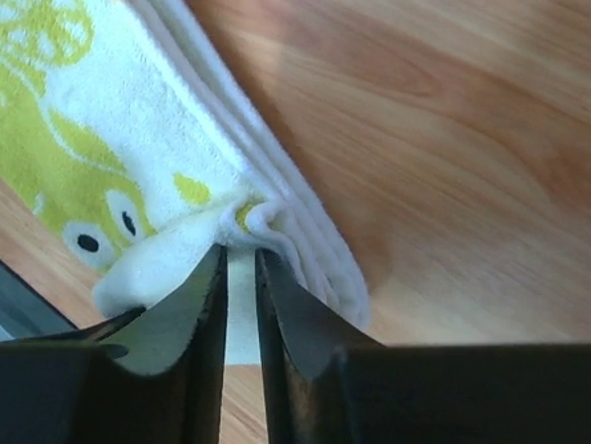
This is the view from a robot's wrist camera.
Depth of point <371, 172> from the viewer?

Depth: 0.121 m.

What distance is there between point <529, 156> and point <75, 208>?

Estimated: 0.152 m.

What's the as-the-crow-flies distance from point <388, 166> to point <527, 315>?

They're about 0.046 m apart.

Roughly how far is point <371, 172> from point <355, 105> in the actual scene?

About 0.017 m, straight-line.

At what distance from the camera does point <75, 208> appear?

Somewhere near 0.184 m.

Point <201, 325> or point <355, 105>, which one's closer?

Should be point <201, 325>.

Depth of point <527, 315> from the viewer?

0.122 m, roughly.

